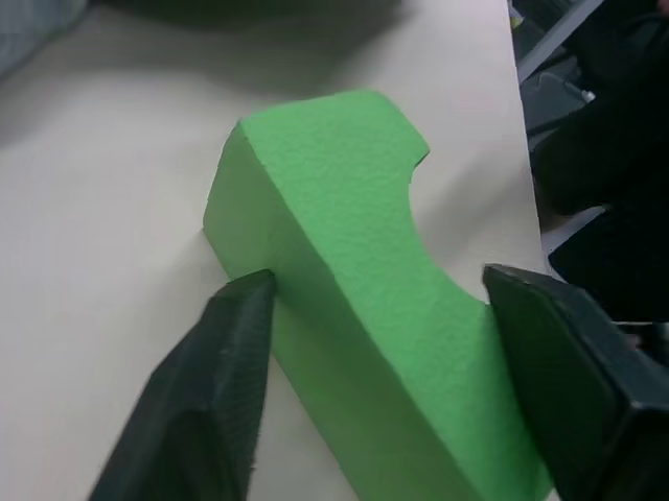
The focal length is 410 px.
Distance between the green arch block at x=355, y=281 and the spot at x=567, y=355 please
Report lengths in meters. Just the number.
0.039

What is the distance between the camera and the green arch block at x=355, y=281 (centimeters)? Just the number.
8.3

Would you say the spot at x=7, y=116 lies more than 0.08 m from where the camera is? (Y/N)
Y

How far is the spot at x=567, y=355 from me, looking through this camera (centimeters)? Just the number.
6.6

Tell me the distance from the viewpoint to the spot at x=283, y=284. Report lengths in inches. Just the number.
3.9

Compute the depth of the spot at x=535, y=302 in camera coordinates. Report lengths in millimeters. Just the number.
77

